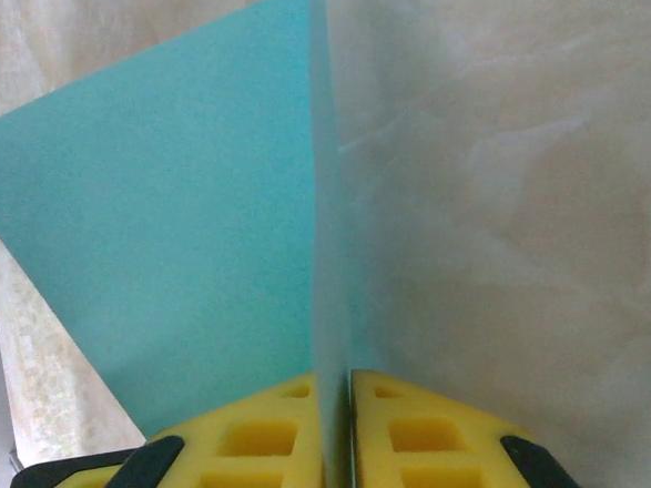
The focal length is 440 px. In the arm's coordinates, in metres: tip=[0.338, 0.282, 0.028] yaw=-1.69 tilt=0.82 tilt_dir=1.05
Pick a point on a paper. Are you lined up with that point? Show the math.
Paper: at (149, 187)
Going straight down, the gripper lands at: (392, 364)
Gap right in the picture ≈ -0.043 m
Gap up in the picture ≈ 0.042 m
Picture right, in the arm's axes = (cos(yaw), sin(yaw)) = (cos(-1.69), sin(-1.69)) = (-0.119, -0.993)
Picture up, in the arm's axes = (-sin(yaw), cos(yaw)) = (0.993, -0.119)
Move = gap right × picture right + gap up × picture up = -0.043 × (-0.119, -0.993) + 0.042 × (0.993, -0.119) = (0.047, 0.038) m
New position = tip + move = (0.338, 0.282) + (0.047, 0.038) = (0.385, 0.320) m
Distance to move = √(0.047² + 0.038²) = 0.060 m
Lined up (within 0.02 m)? 0.060 ≥ 0.02, so no
